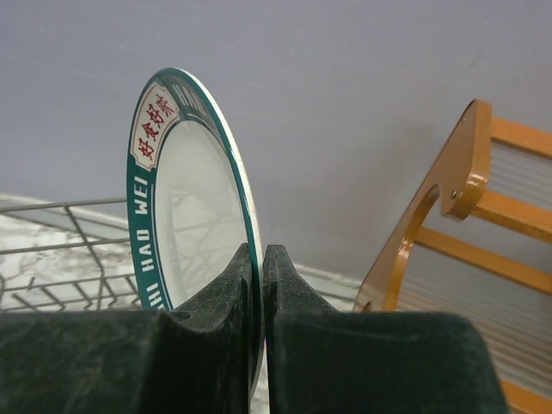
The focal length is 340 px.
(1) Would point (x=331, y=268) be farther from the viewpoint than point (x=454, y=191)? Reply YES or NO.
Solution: YES
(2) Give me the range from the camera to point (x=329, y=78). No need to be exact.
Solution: 289 millimetres
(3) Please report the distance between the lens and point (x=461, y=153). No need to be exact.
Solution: 223 millimetres
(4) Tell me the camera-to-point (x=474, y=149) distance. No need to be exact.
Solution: 200 millimetres
